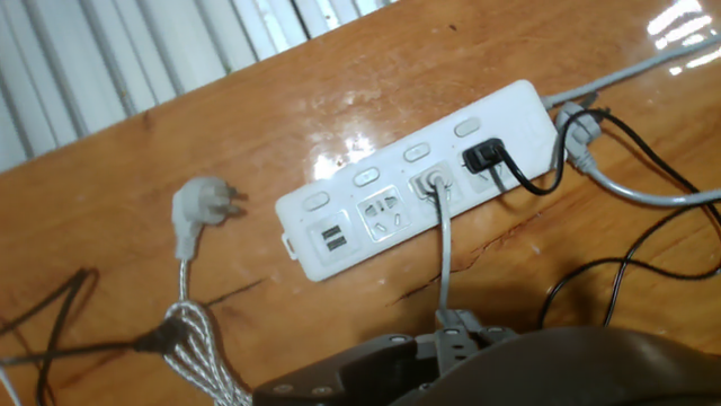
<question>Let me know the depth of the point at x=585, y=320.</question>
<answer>399 mm.</answer>
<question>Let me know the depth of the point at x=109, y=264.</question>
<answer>414 mm.</answer>
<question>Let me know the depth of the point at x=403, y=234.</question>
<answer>377 mm.</answer>
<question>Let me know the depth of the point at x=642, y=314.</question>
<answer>398 mm.</answer>
